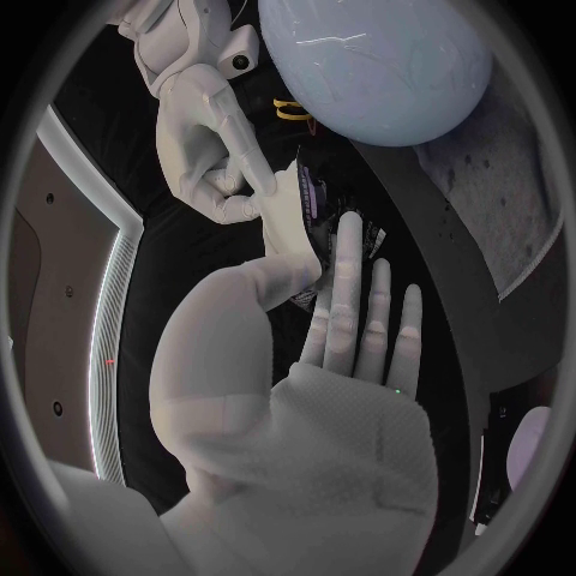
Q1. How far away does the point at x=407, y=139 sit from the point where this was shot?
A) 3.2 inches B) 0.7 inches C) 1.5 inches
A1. A)

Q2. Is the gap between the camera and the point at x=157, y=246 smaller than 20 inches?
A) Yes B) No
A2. B)

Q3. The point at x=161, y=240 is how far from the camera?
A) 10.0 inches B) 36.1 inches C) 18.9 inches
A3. B)

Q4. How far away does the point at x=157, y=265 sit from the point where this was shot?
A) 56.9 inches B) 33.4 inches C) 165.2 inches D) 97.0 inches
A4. B)

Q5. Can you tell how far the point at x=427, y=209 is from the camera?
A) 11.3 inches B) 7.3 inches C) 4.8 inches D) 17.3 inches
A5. B)

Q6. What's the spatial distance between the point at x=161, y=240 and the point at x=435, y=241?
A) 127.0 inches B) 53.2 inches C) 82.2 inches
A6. B)

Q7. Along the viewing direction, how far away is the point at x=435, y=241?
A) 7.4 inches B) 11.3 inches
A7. A)

